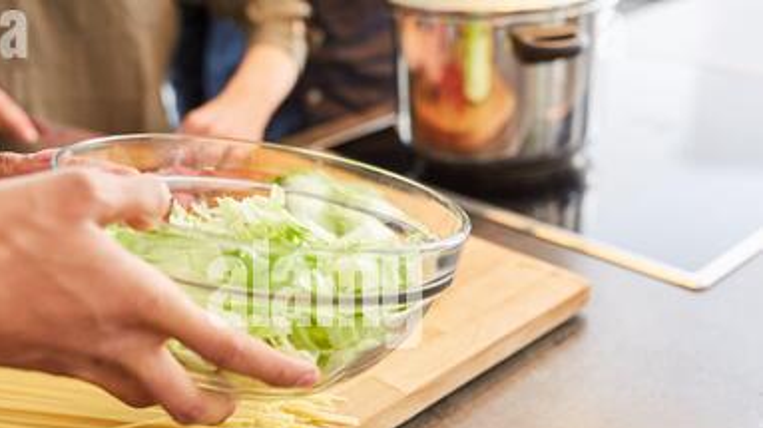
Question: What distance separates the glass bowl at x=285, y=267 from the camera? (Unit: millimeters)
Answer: 892

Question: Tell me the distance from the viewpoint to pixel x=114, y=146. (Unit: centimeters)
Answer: 101.7

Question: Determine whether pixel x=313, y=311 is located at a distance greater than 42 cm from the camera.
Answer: yes

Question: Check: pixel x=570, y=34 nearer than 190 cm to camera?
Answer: yes

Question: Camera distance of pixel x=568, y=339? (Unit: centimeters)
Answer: 113.0

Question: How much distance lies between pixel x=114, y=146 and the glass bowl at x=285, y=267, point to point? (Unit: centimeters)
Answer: 18.2

